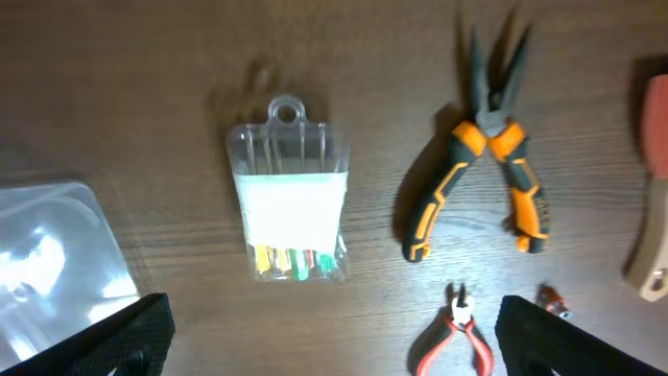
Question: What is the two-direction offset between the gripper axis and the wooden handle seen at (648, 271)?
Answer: right: 25 centimetres, down: 10 centimetres

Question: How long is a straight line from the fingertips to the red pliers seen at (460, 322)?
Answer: 23 centimetres

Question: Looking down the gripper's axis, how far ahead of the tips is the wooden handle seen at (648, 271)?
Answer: 15 centimetres

